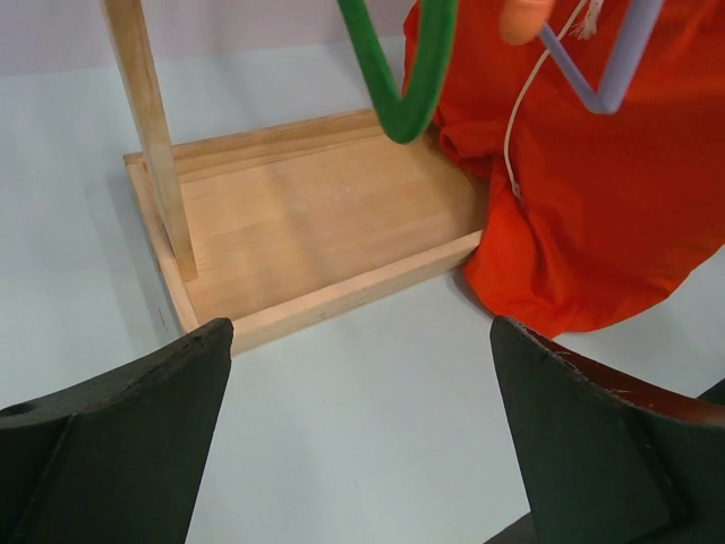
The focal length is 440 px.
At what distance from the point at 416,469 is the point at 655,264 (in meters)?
0.327

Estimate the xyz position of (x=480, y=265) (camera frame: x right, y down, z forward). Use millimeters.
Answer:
(131, -11, 507)

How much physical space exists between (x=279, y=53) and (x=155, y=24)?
0.173 m

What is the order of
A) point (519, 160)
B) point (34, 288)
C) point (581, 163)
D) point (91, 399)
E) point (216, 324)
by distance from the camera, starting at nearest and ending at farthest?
point (91, 399) < point (216, 324) < point (34, 288) < point (581, 163) < point (519, 160)

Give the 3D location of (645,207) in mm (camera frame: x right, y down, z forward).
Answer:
(282, -68, 444)

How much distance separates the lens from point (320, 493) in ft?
1.295

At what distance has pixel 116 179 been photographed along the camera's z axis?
507 millimetres

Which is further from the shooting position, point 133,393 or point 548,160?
point 548,160

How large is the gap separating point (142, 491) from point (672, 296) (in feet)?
2.288

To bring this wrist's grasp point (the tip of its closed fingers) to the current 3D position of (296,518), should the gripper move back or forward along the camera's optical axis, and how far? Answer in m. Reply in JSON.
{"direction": "forward", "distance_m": 0.232}

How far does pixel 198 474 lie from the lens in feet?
0.399

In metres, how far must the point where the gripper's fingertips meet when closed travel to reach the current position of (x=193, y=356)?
0.055

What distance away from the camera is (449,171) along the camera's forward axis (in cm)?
62.4

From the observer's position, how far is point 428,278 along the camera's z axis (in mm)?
529

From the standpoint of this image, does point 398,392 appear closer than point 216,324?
No

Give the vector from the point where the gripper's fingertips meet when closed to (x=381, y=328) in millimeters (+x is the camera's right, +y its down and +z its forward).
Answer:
(18, 40, 338)

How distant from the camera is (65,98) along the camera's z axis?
546 millimetres

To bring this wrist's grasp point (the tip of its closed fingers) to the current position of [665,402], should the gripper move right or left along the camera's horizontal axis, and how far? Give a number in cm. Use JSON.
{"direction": "right", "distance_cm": 5.5}

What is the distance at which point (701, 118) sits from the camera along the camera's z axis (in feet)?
1.251

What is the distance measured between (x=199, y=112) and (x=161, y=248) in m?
0.250

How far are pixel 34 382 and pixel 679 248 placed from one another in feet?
2.043

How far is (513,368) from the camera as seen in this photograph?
12.8 centimetres

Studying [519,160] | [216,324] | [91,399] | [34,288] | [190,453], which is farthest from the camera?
[519,160]

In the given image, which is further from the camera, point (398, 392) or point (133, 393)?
point (398, 392)

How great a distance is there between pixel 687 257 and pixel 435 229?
0.270 metres

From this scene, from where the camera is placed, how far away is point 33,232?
45.4 centimetres

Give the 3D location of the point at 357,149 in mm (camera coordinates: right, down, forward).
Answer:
(-12, -173, 606)
